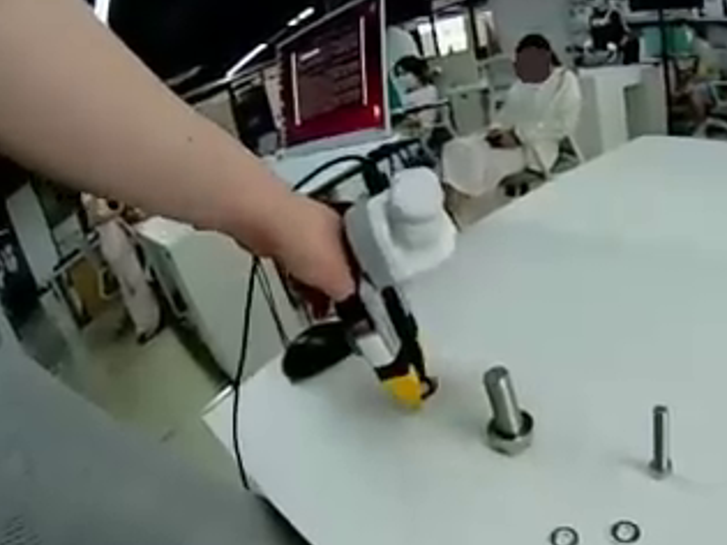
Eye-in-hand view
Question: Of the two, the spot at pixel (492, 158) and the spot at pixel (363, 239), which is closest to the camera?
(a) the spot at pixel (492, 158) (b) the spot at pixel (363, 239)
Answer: b

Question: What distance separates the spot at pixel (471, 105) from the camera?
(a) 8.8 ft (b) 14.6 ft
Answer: b

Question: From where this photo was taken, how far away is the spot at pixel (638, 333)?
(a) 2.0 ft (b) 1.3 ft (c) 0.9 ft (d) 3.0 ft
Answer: b

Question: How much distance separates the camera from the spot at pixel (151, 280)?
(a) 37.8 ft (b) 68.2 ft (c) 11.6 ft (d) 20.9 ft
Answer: c

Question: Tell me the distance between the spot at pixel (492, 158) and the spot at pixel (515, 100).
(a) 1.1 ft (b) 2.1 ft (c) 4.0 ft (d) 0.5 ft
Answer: a

